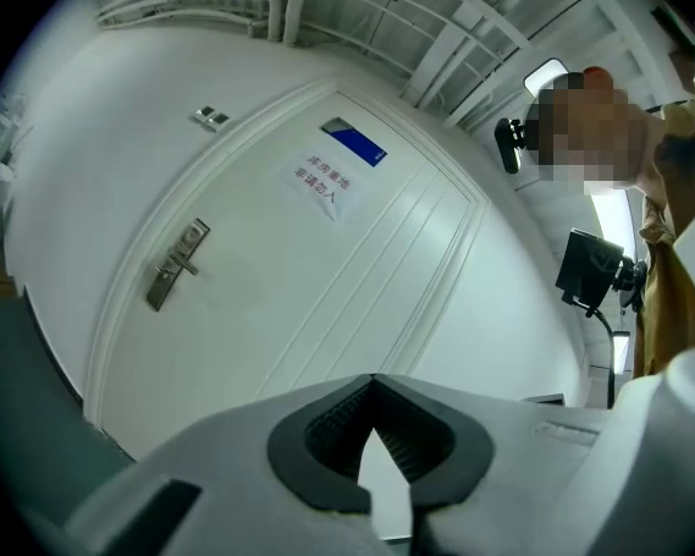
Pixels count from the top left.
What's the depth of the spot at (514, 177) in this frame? It's roughly 99.3 cm from the lens.
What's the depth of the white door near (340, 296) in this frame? It's roughly 61.0 cm from the lens.
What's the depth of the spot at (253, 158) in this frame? It's roughly 60.3 cm from the lens.
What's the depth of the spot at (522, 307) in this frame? It's roughly 84.1 cm from the lens.
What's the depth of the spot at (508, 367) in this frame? It's roughly 74.2 cm from the lens.
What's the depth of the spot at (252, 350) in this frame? It's roughly 51.2 cm from the lens.
